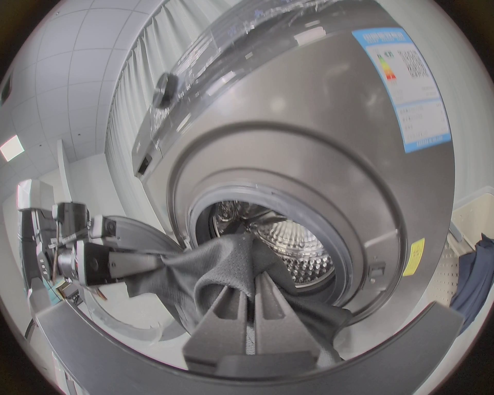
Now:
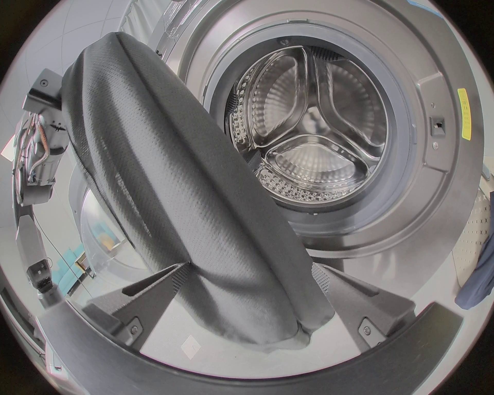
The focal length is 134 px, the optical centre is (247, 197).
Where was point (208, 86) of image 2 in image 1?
[193, 210]
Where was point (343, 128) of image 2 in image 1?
hidden
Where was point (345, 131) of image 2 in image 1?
hidden
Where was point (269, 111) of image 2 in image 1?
hidden
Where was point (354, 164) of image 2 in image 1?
hidden
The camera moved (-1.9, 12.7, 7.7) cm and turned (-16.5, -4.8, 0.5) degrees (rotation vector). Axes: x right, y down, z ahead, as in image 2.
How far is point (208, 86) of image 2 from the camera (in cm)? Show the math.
Same point in image 1: (193, 210)
Lens distortion: too large to triangulate
Estimated depth ≈ 16.5 cm
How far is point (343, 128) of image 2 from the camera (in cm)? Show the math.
Same point in image 1: hidden, so can't triangulate
Estimated depth ≈ 31.2 cm
